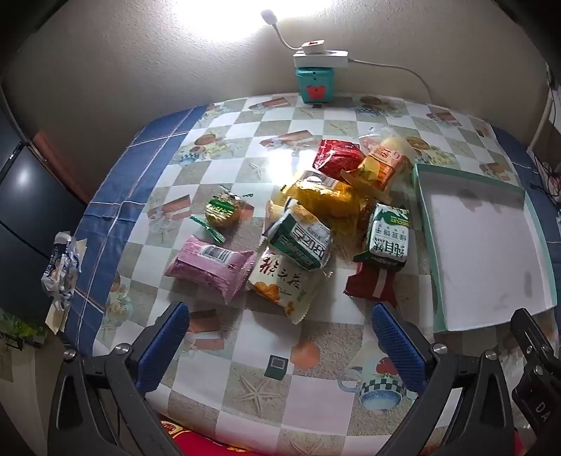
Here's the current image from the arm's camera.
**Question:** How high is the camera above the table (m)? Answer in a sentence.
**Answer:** The camera is at 0.233 meters.

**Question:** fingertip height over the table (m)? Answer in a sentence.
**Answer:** The drop is 0.103 meters.

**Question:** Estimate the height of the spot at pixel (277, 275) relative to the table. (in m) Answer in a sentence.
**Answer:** Its height is 0.019 meters.

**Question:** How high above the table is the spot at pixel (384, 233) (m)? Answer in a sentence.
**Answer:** Its height is 0.050 meters.

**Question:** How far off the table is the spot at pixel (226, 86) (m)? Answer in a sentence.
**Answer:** It's 0.045 meters up.

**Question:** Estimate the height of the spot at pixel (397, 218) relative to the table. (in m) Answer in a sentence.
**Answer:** Its height is 0.048 meters.

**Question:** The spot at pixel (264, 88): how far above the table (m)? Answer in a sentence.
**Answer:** Its height is 0.019 meters.

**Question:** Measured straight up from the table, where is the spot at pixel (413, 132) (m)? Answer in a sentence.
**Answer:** Its height is 0.000 meters.

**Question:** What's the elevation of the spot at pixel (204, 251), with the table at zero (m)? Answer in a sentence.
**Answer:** Its height is 0.036 meters.

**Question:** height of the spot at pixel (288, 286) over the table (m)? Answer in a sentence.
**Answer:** Its height is 0.019 meters.

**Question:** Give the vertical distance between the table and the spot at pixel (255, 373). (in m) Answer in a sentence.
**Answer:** It's 0.000 meters up.

